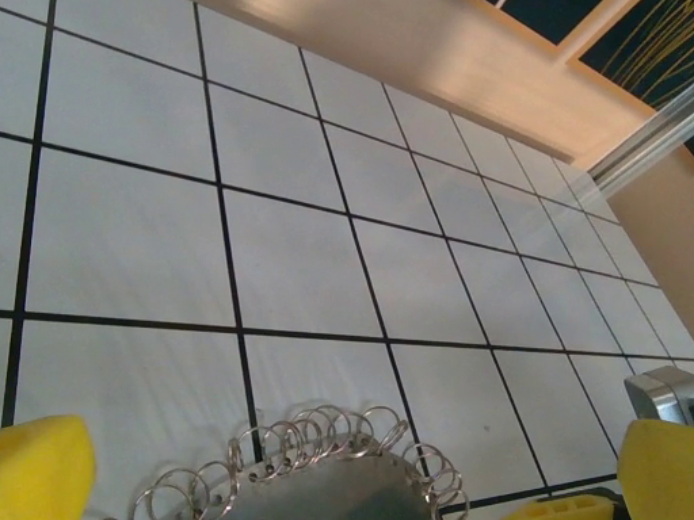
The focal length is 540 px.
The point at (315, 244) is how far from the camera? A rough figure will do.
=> 14 inches.
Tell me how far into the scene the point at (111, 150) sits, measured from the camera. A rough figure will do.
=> 12 inches.
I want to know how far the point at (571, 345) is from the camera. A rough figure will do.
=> 18 inches.
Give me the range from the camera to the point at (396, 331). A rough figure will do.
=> 14 inches.
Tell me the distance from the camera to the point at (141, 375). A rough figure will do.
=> 9 inches.
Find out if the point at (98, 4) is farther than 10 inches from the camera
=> Yep.
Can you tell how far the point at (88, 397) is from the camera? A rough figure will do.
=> 9 inches.
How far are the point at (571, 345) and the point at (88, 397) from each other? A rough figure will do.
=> 15 inches.
